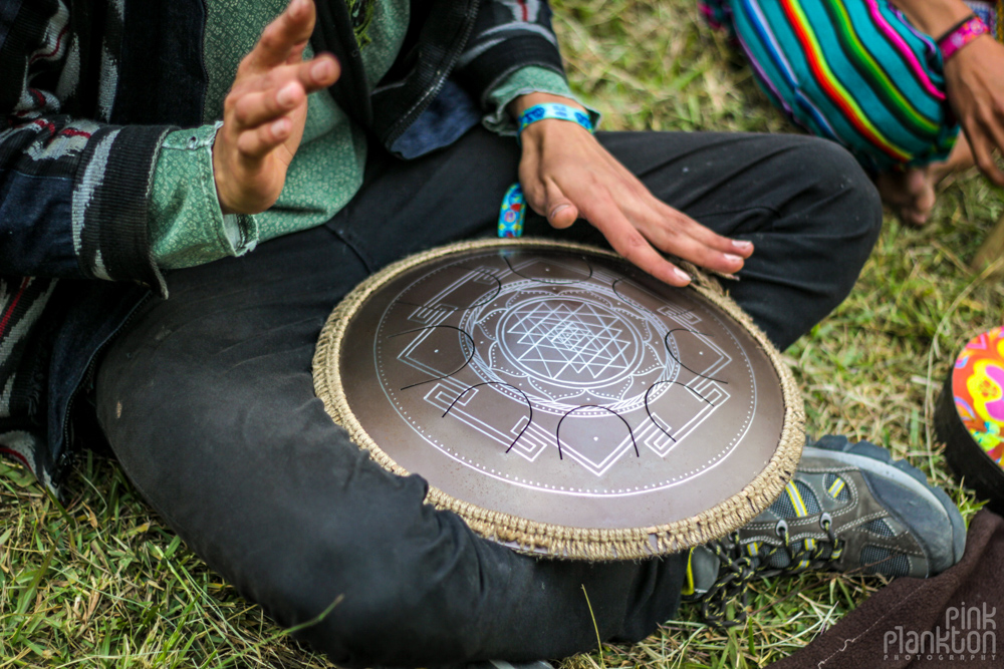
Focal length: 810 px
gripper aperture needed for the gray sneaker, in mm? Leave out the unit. 99
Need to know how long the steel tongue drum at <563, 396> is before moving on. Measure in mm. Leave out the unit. 313
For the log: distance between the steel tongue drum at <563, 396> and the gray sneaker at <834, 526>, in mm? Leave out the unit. 265
